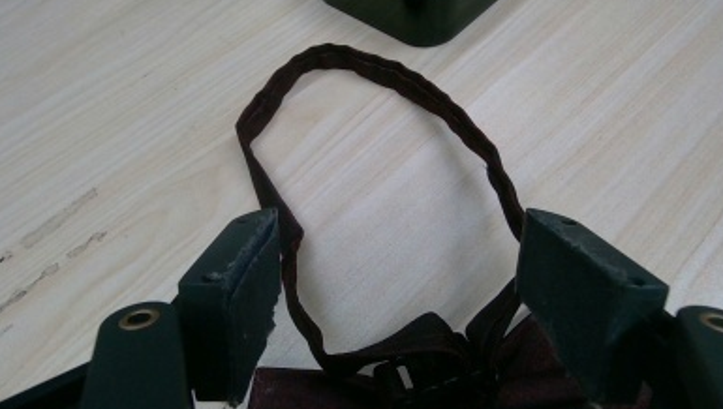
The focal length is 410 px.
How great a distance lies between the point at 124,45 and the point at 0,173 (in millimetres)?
101

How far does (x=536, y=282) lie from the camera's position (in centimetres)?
9.0

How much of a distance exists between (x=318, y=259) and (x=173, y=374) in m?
0.11

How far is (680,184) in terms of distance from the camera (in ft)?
0.51

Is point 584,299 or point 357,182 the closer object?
point 584,299

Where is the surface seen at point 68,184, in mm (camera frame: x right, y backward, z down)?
(-146, -202, -10)

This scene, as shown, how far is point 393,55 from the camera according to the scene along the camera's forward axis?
0.21m

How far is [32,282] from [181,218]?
0.07m

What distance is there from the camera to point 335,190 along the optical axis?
17.7 centimetres

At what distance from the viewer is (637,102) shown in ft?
0.58

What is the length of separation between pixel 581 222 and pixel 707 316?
9.6 centimetres

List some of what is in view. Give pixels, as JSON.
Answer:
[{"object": "dark bow tie", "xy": [436, 381]}]

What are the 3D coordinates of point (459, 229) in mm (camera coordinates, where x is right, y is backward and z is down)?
(38, -159, 10)

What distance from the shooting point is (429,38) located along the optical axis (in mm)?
209

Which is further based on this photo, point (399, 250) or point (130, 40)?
point (130, 40)

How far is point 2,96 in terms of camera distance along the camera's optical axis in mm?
247

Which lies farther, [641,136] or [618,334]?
[641,136]

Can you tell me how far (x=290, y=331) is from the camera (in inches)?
5.85
